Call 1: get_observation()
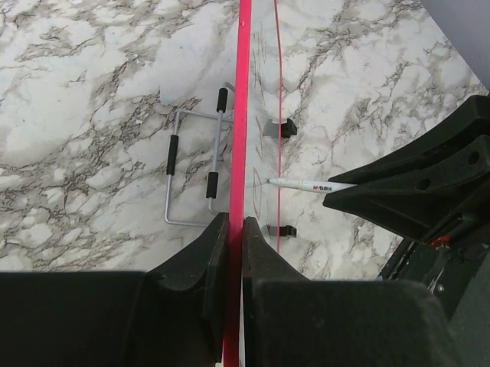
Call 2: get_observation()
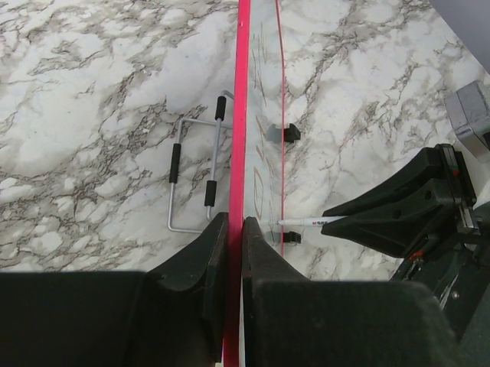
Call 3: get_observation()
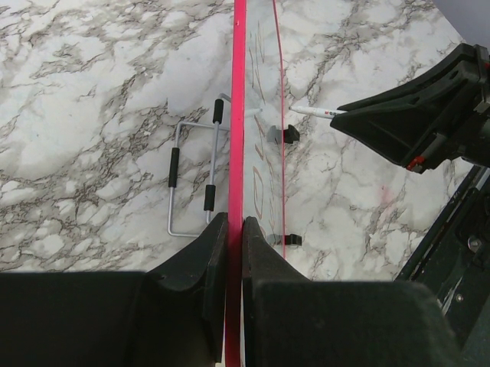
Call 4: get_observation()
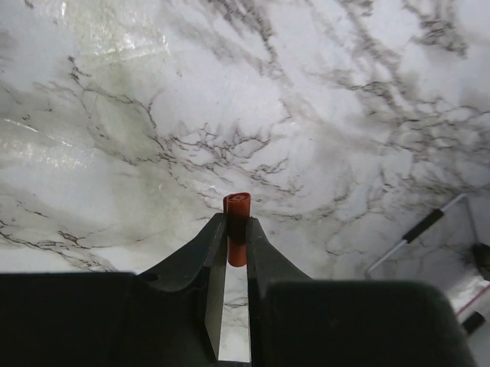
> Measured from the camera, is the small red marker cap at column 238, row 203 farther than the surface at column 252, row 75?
no
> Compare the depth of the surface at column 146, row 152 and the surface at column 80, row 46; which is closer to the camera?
Looks like the surface at column 80, row 46.
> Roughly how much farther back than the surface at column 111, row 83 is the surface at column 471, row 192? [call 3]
About 146 mm further away.
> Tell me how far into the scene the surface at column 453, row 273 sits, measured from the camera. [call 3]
487 mm.
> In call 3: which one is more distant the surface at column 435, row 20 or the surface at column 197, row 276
My answer is the surface at column 435, row 20.
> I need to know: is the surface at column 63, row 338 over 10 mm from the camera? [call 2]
yes
